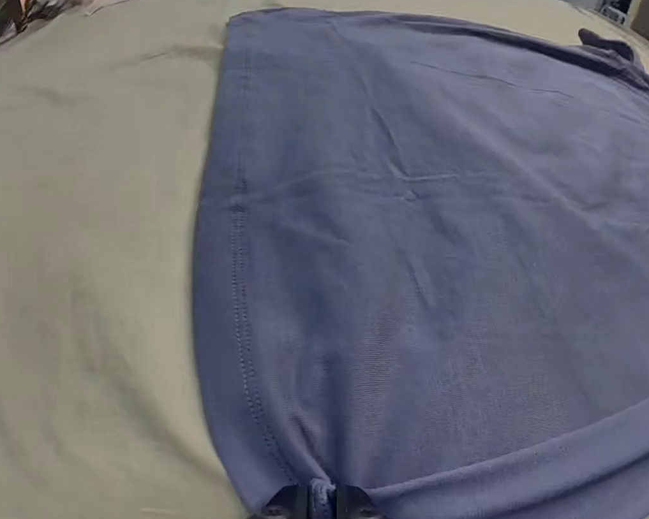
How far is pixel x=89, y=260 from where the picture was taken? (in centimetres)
Approximately 15.0 centimetres.

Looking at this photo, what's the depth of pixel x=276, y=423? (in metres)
About 0.110 metres from the camera.

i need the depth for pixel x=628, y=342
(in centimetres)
Close to 13.8 centimetres.

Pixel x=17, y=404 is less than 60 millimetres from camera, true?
No

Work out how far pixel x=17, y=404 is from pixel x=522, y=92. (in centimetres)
It comes to 36.5 centimetres.

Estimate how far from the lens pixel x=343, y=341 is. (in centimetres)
The camera is 13.0 centimetres from pixel x=343, y=341.

